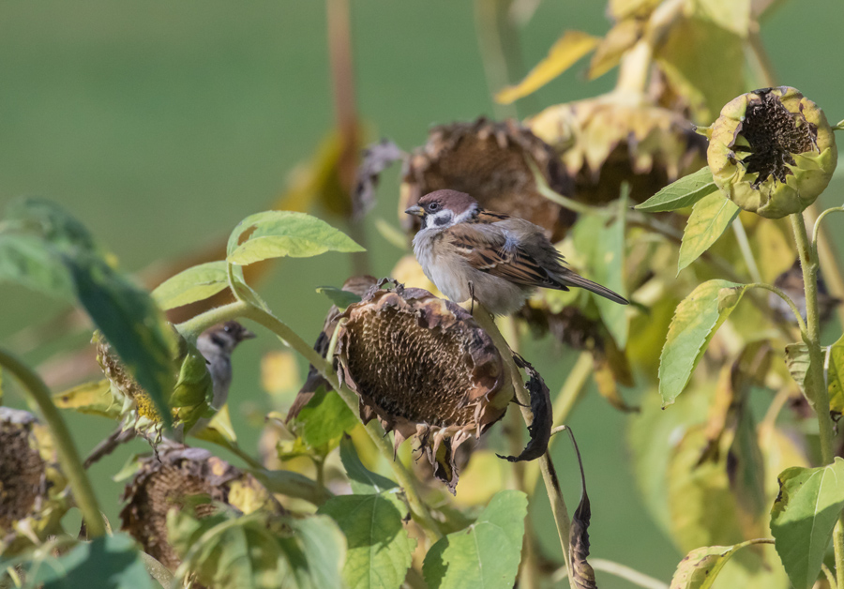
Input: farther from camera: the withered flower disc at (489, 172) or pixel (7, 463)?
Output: The withered flower disc at (489, 172)
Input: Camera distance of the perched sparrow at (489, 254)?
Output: 782 mm
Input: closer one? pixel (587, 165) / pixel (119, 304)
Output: Pixel (119, 304)
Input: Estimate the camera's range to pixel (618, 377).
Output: 808 mm
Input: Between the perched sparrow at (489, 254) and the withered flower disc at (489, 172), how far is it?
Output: 85 mm
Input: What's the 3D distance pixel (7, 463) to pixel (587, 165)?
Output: 410 mm
